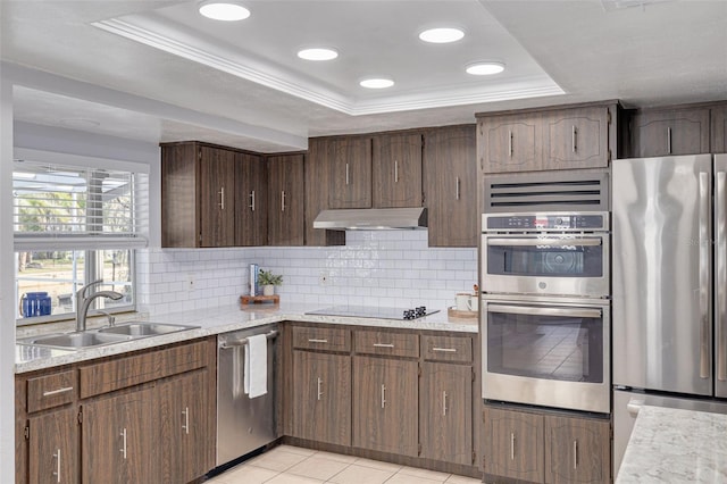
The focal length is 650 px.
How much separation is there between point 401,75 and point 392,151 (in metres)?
1.28

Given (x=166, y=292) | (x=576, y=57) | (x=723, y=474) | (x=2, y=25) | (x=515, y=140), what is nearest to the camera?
(x=723, y=474)

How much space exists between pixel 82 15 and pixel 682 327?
3179 millimetres

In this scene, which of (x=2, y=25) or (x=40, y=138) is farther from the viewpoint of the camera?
(x=40, y=138)

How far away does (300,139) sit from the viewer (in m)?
5.03

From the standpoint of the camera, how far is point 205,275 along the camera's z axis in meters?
5.22

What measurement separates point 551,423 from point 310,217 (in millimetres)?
2403

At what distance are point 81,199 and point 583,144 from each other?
126 inches

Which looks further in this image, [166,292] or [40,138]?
[166,292]

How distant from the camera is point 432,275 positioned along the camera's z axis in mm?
5035

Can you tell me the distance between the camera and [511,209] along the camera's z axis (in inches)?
158

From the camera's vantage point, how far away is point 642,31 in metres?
2.46

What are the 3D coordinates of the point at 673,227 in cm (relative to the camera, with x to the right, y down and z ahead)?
(165, -8, 344)

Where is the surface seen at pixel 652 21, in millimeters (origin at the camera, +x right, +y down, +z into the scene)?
(1049, -802, 2344)

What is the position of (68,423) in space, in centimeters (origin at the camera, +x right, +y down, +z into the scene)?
(-147, 90, 322)

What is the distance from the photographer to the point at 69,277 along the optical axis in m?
4.25

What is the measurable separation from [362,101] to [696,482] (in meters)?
3.06

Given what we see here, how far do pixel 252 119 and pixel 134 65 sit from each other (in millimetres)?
1427

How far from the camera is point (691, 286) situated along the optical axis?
340cm

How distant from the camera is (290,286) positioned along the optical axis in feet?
18.6

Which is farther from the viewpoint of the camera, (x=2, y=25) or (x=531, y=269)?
(x=531, y=269)

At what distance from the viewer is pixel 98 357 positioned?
3.36 m

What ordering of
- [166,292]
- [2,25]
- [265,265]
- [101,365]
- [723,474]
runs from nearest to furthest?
[723,474]
[2,25]
[101,365]
[166,292]
[265,265]
